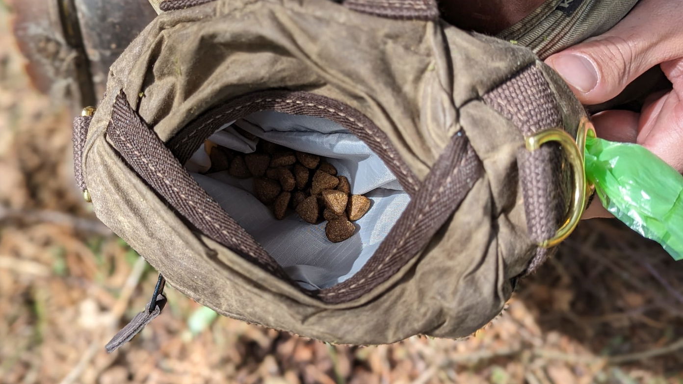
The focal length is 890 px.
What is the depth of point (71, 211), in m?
0.682
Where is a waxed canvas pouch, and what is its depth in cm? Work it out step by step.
Location: (341, 113)
Endpoints: (78, 129), (569, 192)
Size in pixels = √((569 − 78)² + (192 − 129)²) = 495 px
Real size ≈ 17.0 cm
Depth = focal length × real size / size in pixels = 890 × 17.0 / 495 = 30.6 cm
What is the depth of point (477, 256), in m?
0.295
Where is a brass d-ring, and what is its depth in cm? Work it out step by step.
Location: (577, 167)
Endpoints: (563, 130), (571, 233)
Size in pixels = √((571 − 563)² + (233 − 130)²) = 103 px
Real size ≈ 3.6 cm
Depth = focal length × real size / size in pixels = 890 × 3.6 / 103 = 31.1 cm
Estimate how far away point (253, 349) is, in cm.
57.6
